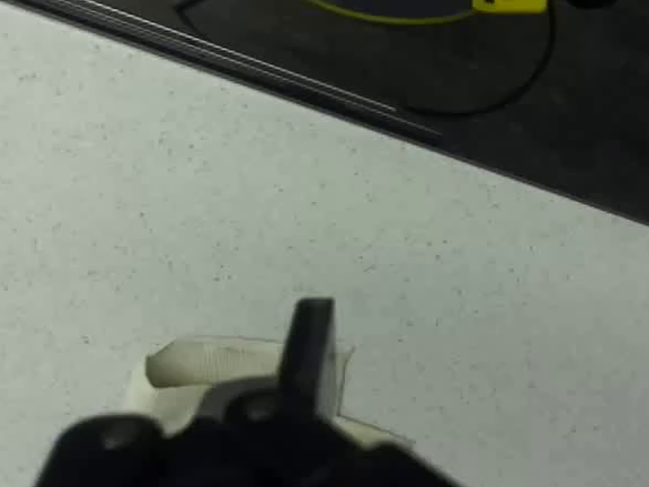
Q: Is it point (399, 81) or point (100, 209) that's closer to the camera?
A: Point (100, 209)
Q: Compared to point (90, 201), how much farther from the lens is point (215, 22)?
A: 85.8 cm
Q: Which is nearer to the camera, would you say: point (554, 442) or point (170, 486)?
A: Point (170, 486)
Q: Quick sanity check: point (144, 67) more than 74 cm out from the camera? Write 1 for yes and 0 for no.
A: 0
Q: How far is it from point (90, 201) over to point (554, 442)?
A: 29.2 cm
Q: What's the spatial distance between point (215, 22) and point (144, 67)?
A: 91.2 cm
